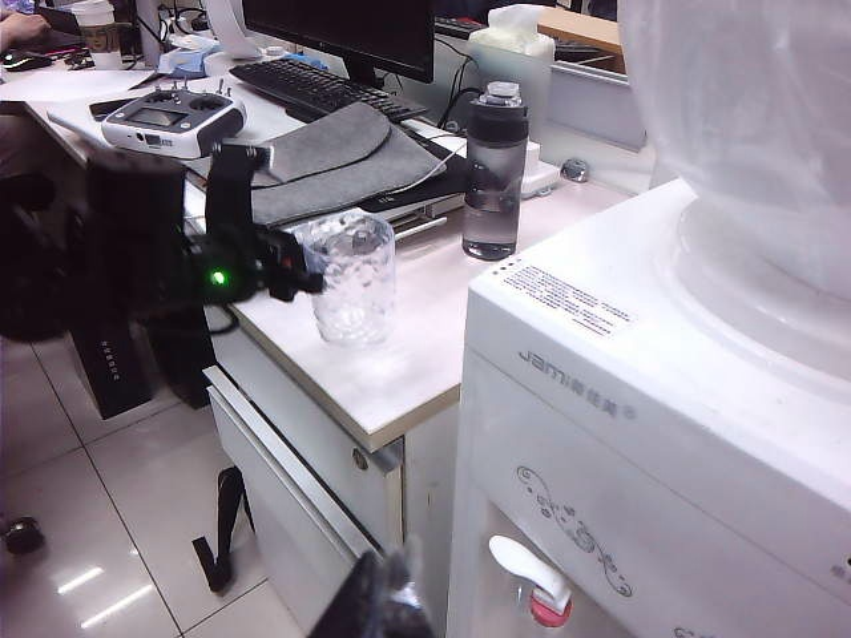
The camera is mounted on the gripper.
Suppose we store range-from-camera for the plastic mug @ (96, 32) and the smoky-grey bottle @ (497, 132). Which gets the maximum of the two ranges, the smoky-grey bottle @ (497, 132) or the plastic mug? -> The plastic mug.
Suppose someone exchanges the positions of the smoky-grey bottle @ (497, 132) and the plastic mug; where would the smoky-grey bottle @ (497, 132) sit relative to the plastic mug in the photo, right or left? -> Left.
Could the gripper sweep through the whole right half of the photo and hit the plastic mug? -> No.
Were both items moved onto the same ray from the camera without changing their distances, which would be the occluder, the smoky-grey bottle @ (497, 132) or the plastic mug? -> The smoky-grey bottle.
